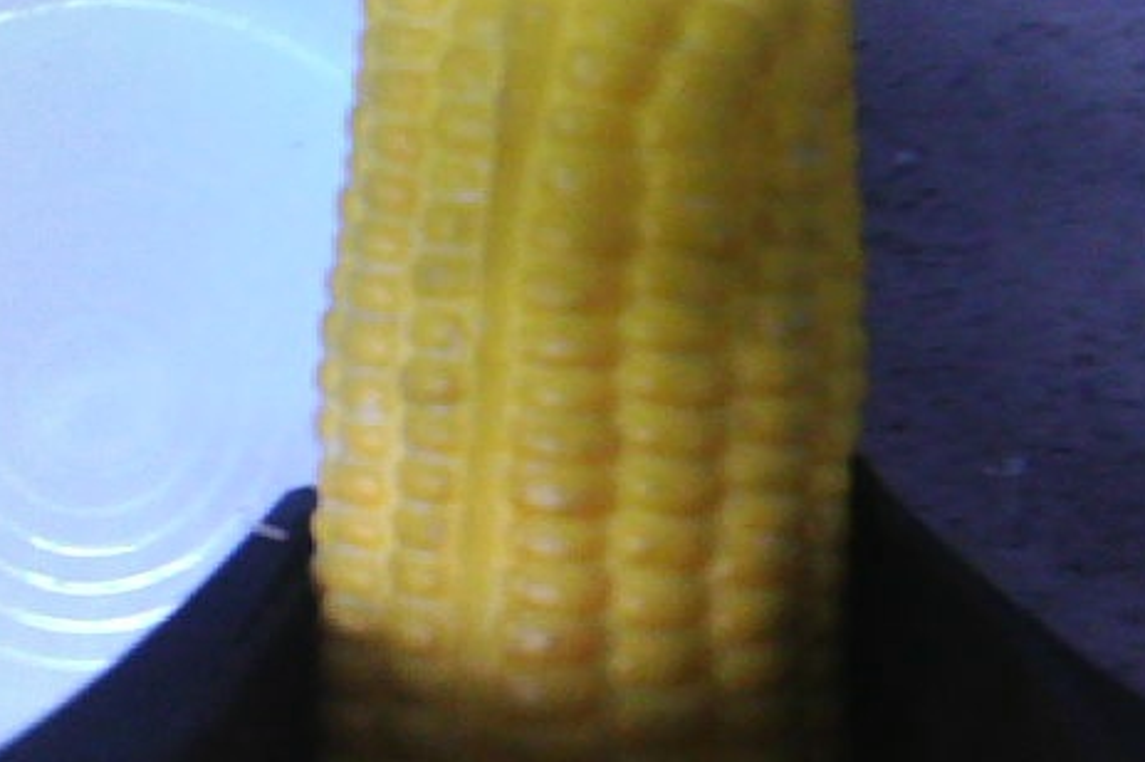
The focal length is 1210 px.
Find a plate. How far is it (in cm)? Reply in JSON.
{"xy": [63, 112], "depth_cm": 24.0}
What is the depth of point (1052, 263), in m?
0.228
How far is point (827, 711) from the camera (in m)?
0.075
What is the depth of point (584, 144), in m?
0.092
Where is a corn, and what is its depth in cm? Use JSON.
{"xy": [592, 377], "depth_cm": 8.9}
